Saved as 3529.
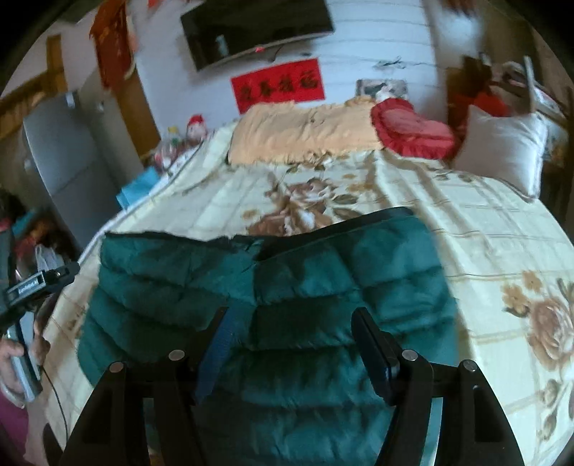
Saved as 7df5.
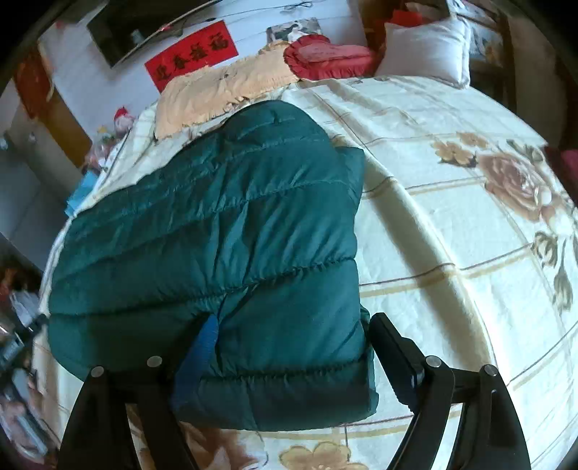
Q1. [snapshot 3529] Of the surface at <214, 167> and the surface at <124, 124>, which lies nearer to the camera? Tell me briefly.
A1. the surface at <214, 167>

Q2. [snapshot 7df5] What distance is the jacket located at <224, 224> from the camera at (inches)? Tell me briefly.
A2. Looks like 4.6in.

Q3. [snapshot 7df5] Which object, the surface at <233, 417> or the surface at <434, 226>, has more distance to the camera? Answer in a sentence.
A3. The surface at <434, 226> sits farther back.

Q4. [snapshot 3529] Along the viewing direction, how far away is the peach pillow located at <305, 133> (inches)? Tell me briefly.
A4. 31.5in, roughly.

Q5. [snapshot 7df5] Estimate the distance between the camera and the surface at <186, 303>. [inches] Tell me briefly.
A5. 4.4in from the camera.

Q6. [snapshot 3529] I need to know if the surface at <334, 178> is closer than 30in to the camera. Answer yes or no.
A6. yes

